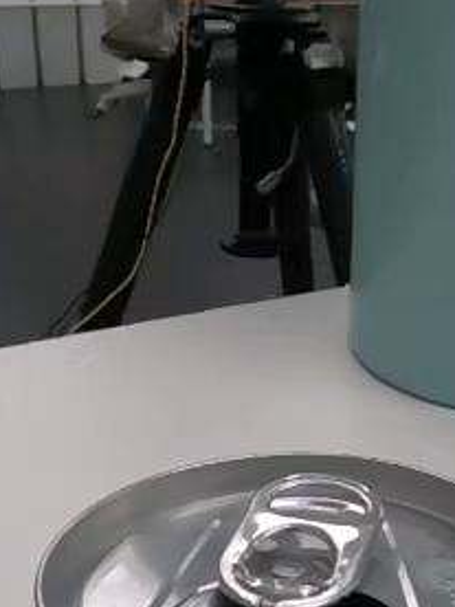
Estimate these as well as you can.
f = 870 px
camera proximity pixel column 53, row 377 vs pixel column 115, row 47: pixel column 53, row 377
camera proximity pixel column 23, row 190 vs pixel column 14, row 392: pixel column 14, row 392
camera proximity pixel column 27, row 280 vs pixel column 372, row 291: pixel column 372, row 291
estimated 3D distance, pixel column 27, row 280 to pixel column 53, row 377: 265.1 centimeters
